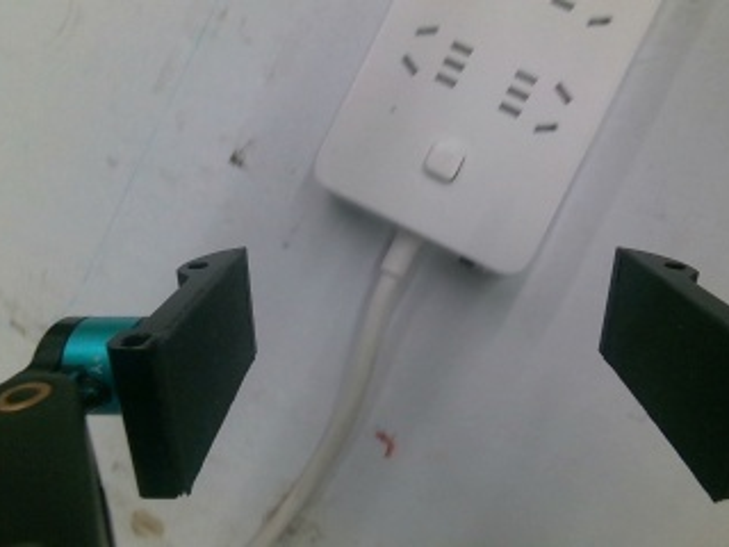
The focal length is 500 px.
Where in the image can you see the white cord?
[363,377]

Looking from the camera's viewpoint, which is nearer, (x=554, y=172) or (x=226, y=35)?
(x=554, y=172)

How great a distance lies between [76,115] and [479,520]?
24.8cm

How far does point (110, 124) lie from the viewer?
0.734ft

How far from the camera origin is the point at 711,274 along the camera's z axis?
190 mm

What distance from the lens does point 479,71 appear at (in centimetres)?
17.5

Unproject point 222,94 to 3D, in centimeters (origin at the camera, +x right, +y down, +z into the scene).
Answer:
(-6.2, -7.8, 21.7)

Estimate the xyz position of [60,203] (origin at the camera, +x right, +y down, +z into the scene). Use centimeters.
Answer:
(-13.6, -3.1, 22.6)

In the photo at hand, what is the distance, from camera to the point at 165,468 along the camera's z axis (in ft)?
0.251

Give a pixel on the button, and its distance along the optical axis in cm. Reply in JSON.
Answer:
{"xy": [445, 160], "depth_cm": 17.4}

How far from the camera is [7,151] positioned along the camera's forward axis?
23.0 centimetres

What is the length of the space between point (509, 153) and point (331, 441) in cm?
13.4

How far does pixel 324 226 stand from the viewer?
0.210m

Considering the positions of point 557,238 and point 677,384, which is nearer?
point 677,384

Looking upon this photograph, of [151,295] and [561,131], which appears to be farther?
[151,295]

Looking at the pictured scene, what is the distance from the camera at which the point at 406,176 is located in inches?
6.97

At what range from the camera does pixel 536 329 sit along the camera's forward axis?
198mm

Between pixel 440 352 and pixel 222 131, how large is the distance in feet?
0.436

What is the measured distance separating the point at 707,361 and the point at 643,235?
5.27 inches
